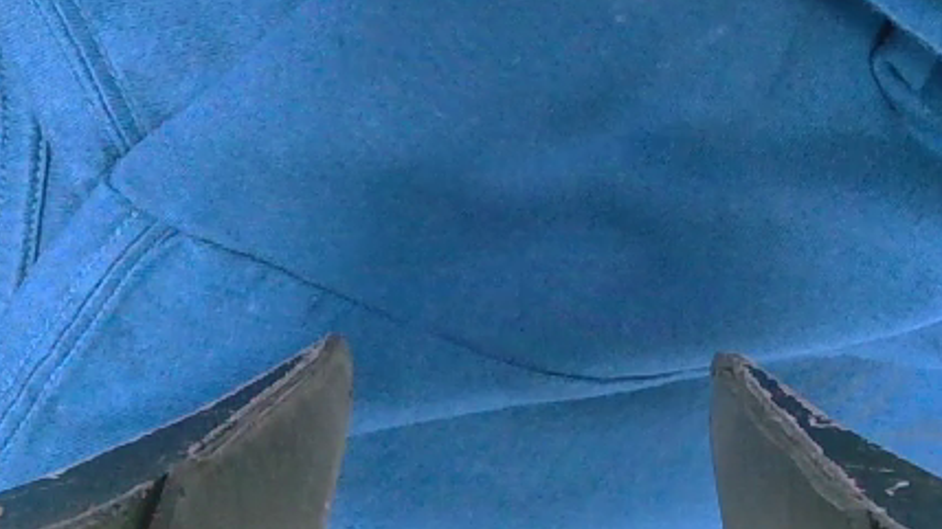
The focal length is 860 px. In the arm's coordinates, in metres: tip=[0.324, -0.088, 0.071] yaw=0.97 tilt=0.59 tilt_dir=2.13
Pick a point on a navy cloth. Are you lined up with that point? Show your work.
Navy cloth: pixel (556, 69)
Going straight down, the gripper lands at: (485, 282)
Gap right in the picture ~ 0.017 m
Gap up in the picture ~ 0.044 m
Picture right, in the arm's axes = (cos(yaw), sin(yaw)) = (cos(0.97), sin(0.97)) = (0.565, 0.825)
Picture up, in the arm's axes = (-sin(yaw), cos(yaw)) = (-0.825, 0.565)
Move = gap right * picture right + gap up * picture up = 0.017 * (0.565, 0.825) + 0.044 * (-0.825, 0.565) = (-0.027, 0.039) m
Goal = tip + move = (0.324, -0.088) + (-0.027, 0.039) = (0.297, -0.049) m
Distance to move = sqrt((-0.027)**2 + 0.039**2) = 0.047 m
Lined up (within 0.02 m)? 0.047 >= 0.02, so no
